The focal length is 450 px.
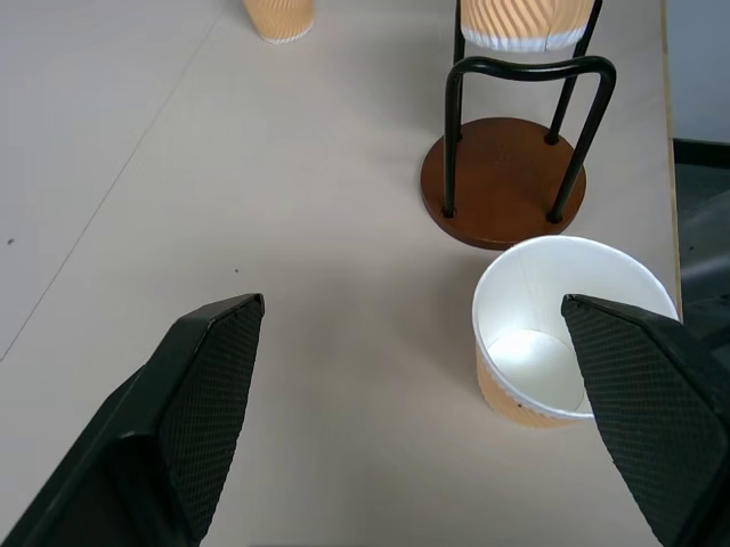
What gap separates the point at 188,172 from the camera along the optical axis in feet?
1.134

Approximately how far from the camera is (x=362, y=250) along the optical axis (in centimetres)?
29.3

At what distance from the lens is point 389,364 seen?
0.253 m

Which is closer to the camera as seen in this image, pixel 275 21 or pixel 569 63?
pixel 569 63

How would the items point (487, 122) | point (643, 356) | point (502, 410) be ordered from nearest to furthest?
point (643, 356)
point (502, 410)
point (487, 122)

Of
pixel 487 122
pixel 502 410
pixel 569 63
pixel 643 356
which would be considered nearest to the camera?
pixel 643 356

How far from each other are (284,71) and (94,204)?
190 millimetres

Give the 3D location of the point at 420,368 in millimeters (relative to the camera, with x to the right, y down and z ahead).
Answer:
(31, 52, 250)

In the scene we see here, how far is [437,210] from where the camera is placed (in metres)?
0.288

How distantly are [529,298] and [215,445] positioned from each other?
0.592ft

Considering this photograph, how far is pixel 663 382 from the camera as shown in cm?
6.9

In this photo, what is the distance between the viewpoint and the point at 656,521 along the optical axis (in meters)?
0.071

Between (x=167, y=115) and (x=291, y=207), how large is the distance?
16.1cm

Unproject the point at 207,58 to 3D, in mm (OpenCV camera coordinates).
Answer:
(-145, -200, 408)

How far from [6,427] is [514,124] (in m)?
0.383

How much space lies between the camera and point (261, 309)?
0.106 metres

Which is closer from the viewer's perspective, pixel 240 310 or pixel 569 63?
pixel 240 310

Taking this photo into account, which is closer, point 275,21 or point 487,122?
point 487,122

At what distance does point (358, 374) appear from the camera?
0.252 meters

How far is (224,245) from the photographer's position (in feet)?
1.012

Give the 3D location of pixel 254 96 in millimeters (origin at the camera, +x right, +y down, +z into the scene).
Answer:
(-93, -151, 375)

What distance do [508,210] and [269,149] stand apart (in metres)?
0.183

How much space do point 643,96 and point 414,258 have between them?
0.209 meters
